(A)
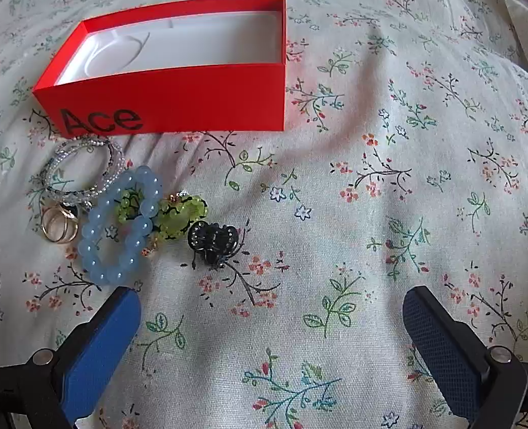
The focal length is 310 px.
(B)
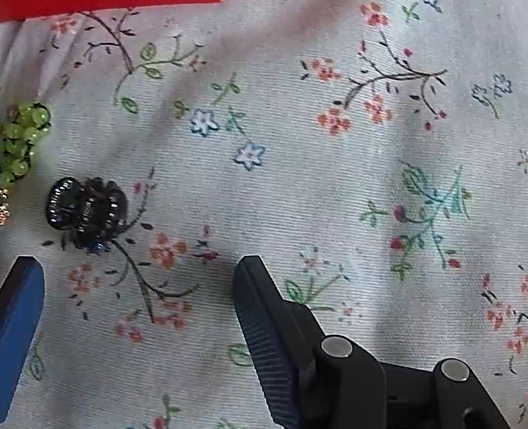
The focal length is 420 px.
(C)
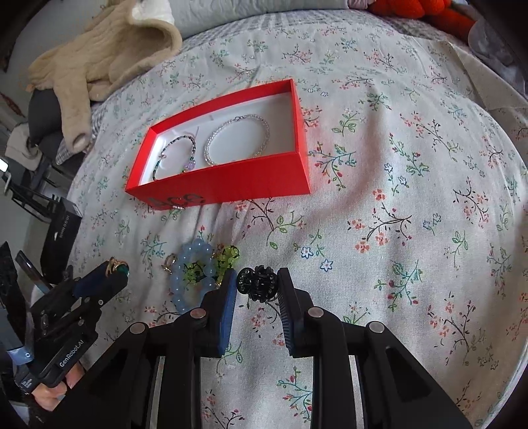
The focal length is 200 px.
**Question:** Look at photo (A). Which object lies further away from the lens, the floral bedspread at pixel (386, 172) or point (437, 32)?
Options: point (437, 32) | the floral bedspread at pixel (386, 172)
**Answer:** point (437, 32)

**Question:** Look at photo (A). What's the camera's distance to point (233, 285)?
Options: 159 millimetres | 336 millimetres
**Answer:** 159 millimetres

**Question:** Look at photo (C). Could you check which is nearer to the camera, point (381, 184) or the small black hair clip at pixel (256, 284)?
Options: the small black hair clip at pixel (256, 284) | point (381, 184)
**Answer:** the small black hair clip at pixel (256, 284)

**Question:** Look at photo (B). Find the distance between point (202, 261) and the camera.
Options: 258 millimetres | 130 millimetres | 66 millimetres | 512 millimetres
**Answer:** 130 millimetres

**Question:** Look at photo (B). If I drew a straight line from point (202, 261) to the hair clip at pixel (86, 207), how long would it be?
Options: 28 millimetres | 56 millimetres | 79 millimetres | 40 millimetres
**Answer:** 40 millimetres

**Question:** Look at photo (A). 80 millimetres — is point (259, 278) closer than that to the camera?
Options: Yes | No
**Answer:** No

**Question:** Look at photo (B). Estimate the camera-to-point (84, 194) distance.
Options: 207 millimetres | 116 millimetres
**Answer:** 116 millimetres

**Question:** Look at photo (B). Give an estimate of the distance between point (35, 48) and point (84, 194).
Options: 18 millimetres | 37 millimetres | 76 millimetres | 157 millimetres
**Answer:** 76 millimetres

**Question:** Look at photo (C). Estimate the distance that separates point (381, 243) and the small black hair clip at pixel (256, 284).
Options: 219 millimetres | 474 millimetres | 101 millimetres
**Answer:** 101 millimetres

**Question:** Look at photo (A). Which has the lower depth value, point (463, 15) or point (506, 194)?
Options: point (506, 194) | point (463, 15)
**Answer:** point (506, 194)

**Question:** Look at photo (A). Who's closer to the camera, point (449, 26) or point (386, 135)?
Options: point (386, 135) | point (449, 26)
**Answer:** point (386, 135)

